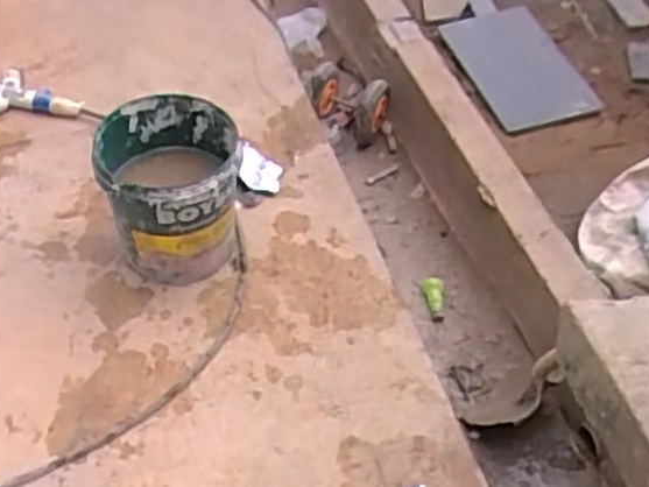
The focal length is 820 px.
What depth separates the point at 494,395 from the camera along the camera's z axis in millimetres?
1852

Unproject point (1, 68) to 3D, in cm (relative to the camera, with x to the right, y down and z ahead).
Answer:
(-83.1, -45.2, 206.6)

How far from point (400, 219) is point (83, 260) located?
2.729 feet

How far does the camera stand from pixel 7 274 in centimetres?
172.3

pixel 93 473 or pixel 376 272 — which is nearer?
pixel 93 473

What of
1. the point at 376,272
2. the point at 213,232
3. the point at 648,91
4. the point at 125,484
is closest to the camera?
the point at 125,484

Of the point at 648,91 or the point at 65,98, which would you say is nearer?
the point at 65,98

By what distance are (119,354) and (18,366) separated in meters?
0.214

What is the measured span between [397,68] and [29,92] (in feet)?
3.172

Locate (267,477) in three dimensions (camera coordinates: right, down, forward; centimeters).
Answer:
(-10.4, 42.5, 148.2)

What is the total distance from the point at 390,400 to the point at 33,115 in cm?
111.0

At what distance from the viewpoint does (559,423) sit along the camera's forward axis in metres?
1.758

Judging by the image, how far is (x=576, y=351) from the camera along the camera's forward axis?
103.2cm

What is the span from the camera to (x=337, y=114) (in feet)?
7.398

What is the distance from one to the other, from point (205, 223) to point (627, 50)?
1411mm

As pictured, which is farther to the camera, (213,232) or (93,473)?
(213,232)

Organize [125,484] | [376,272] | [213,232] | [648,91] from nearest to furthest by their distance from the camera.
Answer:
[125,484]
[213,232]
[376,272]
[648,91]

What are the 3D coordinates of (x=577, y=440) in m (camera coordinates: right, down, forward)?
(0.527, 0.412, 1.728)

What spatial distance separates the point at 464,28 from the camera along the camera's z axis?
236.1cm

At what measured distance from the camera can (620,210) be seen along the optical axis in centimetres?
184.4

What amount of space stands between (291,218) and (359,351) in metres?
0.380

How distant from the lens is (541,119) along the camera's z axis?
213.7cm

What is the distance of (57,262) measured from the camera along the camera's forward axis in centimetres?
173.5
